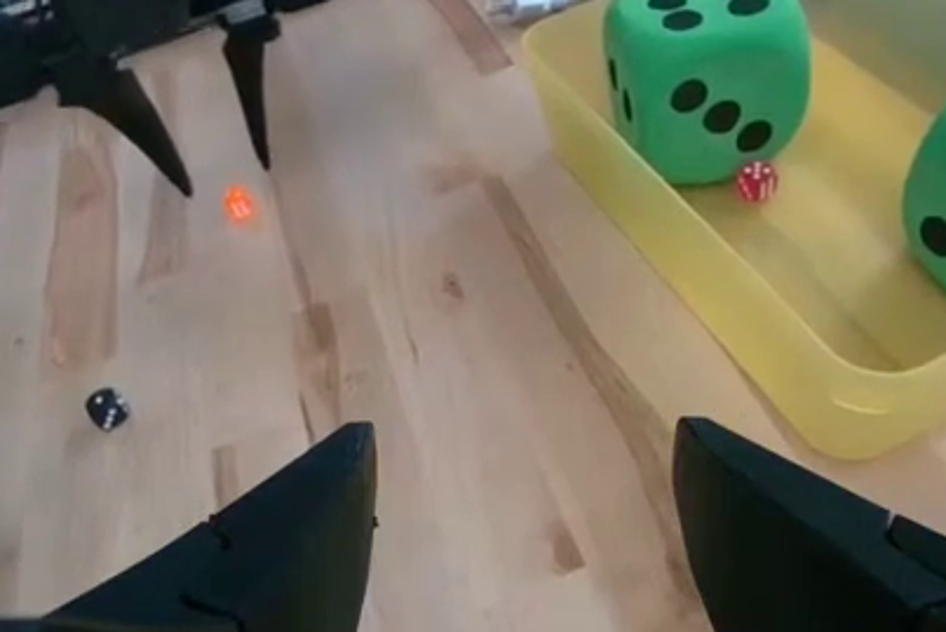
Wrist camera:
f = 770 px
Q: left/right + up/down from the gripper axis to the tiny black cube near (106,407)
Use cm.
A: 18.0 centimetres left and 9.9 centimetres down
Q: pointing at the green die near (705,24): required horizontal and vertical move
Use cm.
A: 8.8 centimetres right and 6.5 centimetres up
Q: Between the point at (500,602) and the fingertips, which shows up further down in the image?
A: the point at (500,602)
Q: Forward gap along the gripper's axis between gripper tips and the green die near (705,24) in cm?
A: roughly 25.4 centimetres
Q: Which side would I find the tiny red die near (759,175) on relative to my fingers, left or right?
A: right
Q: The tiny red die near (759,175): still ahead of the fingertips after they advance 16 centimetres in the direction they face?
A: yes
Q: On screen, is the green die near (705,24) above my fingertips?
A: yes
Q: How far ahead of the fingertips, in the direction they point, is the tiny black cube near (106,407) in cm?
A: roughly 22.2 centimetres
